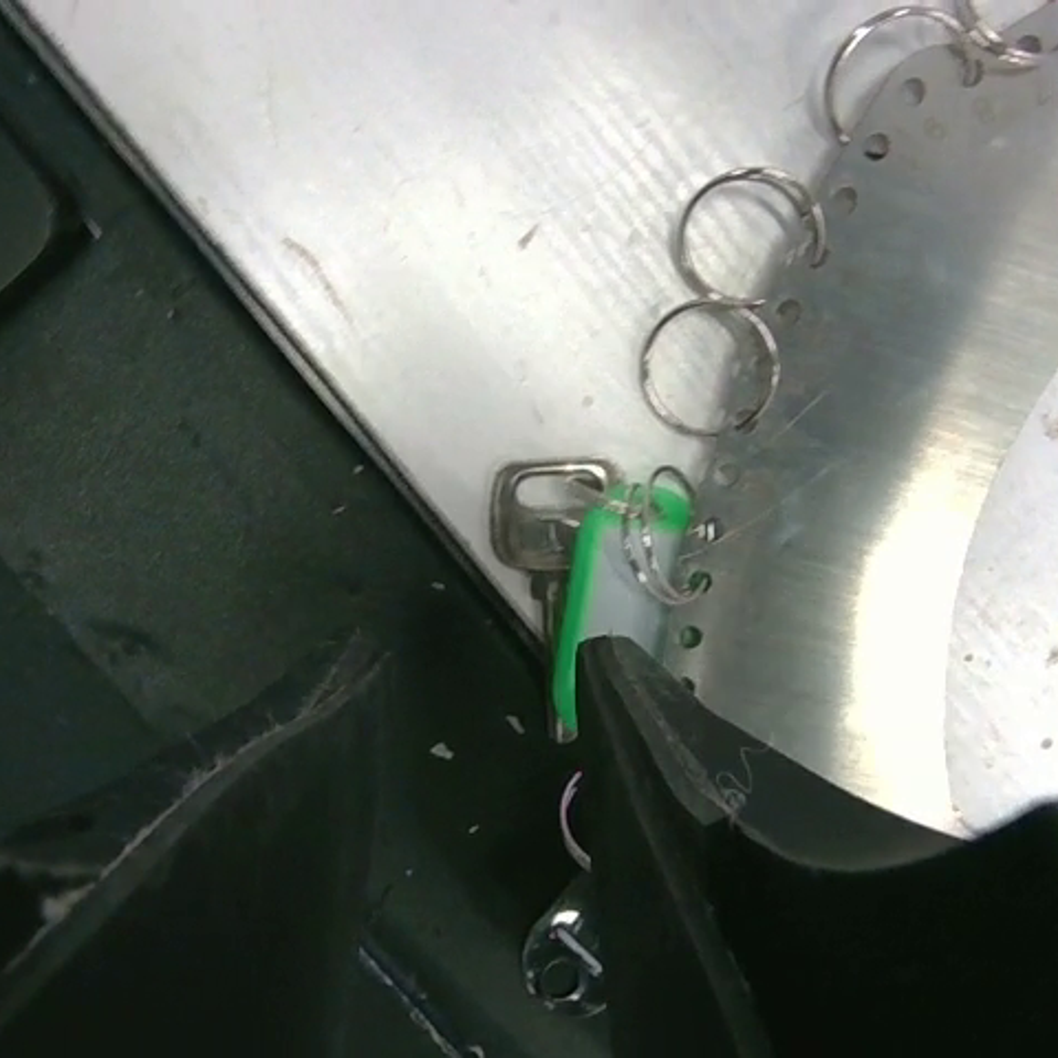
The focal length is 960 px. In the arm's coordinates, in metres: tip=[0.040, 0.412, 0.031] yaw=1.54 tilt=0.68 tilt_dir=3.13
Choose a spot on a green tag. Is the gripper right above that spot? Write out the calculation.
Green tag: pixel (591, 607)
Going straight down, the gripper lands at: (483, 600)
Error right in the image ~ 0.020 m
Error up in the image ~ 0.000 m
Image right, in the arm's axes = (cos(yaw), sin(yaw)) = (cos(1.54), sin(1.54)) = (0.031, 1.000)
Image up, in the arm's axes = (-sin(yaw), cos(yaw)) = (-1.000, 0.031)
Move = error right * image right + error up * image up = 0.020 * (0.031, 1.000) + 0.000 * (-1.000, 0.031) = (0.001, 0.020) m
Goal = tip + move = (0.040, 0.412) + (0.001, 0.020) = (0.041, 0.432) m
Length of the move = sqrt(0.001**2 + 0.020**2) = 0.02002 m
Lined up (within 0.02 m)? 0.02002 >= 0.02, so no
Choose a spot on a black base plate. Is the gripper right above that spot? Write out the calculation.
Black base plate: pixel (122, 463)
Going straight down, the gripper lands at: (483, 600)
Error right in the image ~ -0.064 m
Error up in the image ~ 0.025 m
Image right, in the arm's axes = (cos(yaw), sin(yaw)) = (cos(1.54), sin(1.54)) = (0.031, 1.000)
Image up, in the arm's axes = (-sin(yaw), cos(yaw)) = (-1.000, 0.031)
Move = error right * image right + error up * image up = -0.064 * (0.031, 1.000) + 0.025 * (-1.000, 0.031) = (-0.027, -0.063) m
Goal = tip + move = (0.040, 0.412) + (-0.027, -0.063) = (0.013, 0.349) m
Length of the move = sqrt((-0.027)**2 + (-0.063)**2) = 0.069 m
Lined up (within 0.02 m)? 0.069 >= 0.02, so no
